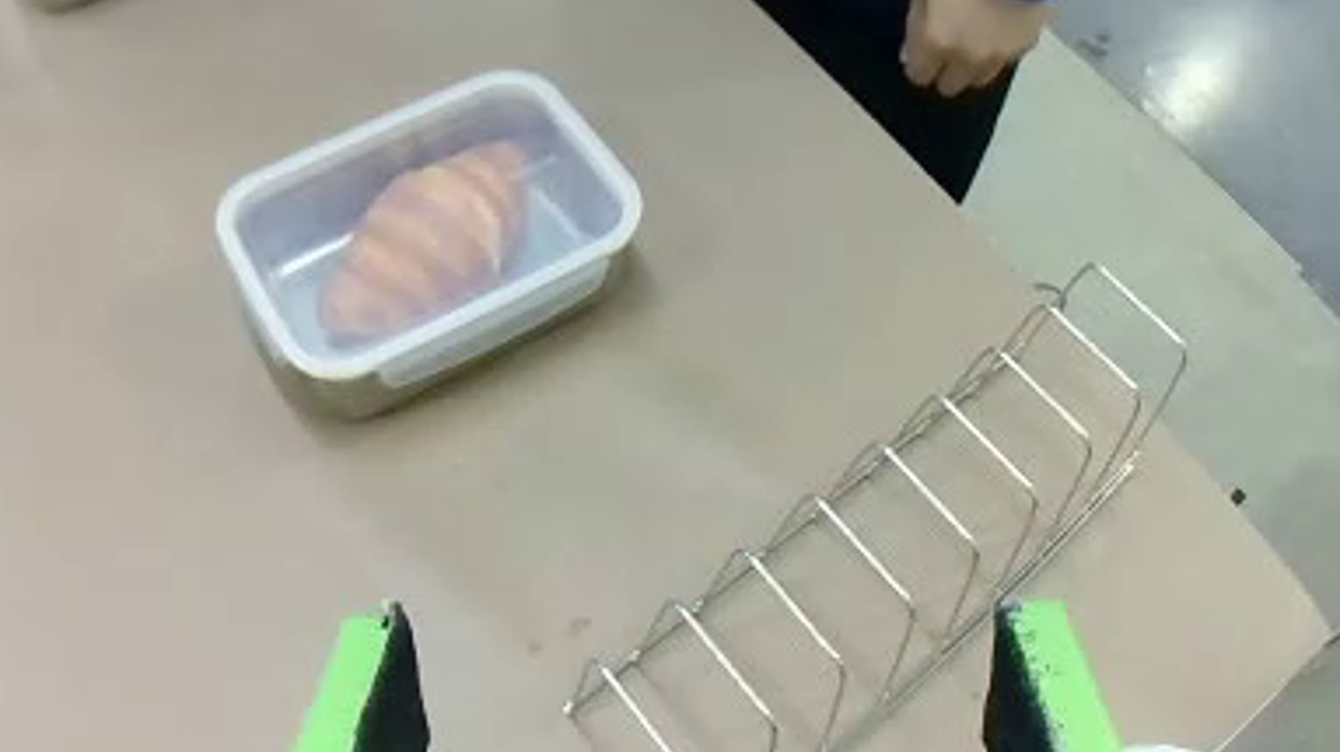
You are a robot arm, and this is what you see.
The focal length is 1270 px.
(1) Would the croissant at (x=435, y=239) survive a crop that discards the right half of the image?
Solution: Yes
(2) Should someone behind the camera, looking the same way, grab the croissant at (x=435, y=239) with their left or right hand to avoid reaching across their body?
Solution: Left
